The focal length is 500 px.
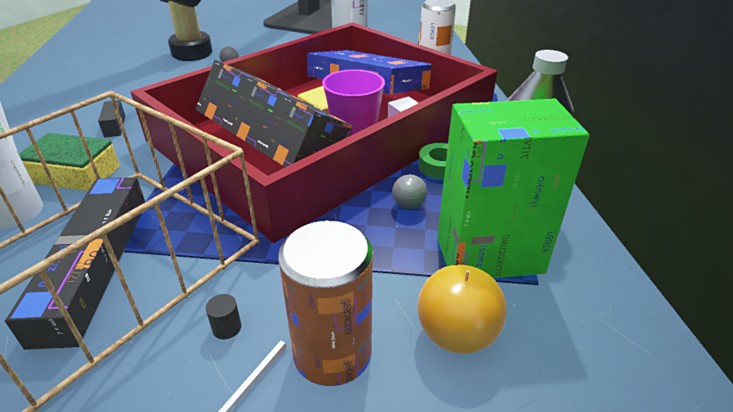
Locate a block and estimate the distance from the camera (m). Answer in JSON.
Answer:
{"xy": [110, 119], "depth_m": 0.694}

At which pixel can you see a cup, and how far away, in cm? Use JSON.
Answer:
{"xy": [354, 105], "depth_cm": 63.6}

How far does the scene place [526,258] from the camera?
18.70 inches

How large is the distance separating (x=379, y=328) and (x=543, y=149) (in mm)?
207

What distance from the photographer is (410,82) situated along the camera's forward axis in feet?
2.32

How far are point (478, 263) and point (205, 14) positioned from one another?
38.36 inches

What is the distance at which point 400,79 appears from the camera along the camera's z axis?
0.69 m

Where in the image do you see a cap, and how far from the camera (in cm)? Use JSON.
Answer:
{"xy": [223, 316], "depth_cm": 41.6}

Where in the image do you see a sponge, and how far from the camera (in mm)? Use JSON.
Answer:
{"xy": [70, 160], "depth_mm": 584}

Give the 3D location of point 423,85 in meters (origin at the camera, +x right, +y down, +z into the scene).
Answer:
(0.084, -0.177, 0.731)

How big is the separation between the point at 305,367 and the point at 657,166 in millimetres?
601

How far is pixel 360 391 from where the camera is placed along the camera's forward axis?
394mm

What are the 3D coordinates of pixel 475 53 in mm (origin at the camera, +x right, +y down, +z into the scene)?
(319, -445, 1451)

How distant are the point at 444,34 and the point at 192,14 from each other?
462 millimetres

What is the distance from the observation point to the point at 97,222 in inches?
19.41

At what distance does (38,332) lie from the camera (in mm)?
408

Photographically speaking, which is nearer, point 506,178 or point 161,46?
point 506,178

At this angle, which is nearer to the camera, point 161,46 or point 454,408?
point 454,408

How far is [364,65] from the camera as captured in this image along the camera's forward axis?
70.4 cm

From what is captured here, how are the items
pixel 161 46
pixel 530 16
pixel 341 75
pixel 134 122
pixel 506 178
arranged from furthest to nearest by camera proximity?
pixel 530 16
pixel 161 46
pixel 134 122
pixel 341 75
pixel 506 178

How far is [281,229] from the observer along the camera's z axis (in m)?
0.53
